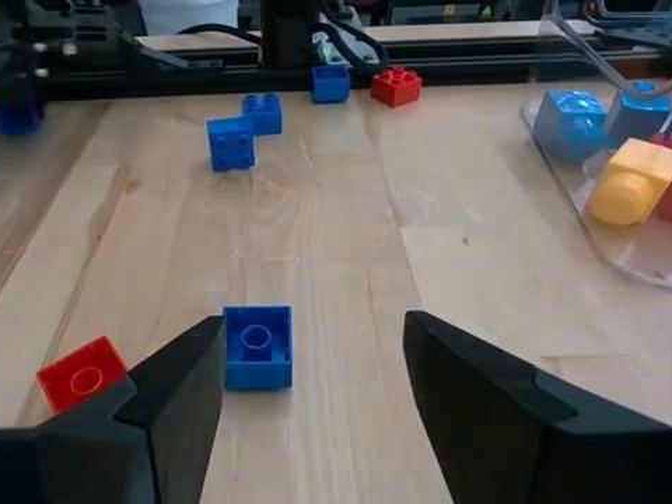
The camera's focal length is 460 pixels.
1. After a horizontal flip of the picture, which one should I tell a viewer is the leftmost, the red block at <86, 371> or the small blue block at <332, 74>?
the small blue block
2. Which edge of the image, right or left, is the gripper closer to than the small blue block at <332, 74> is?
left
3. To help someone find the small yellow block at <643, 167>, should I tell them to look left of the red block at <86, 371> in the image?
no
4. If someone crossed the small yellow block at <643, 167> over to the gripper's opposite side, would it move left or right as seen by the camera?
left
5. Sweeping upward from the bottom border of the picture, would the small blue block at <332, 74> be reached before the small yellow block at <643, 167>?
no
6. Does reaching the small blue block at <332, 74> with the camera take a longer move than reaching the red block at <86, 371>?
yes
